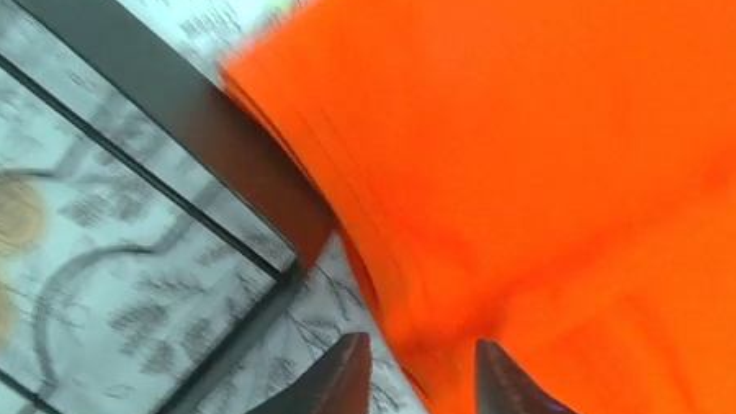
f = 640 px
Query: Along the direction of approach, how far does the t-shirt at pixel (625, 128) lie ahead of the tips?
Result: 9.0 cm
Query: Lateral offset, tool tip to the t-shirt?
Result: right 6.6 cm
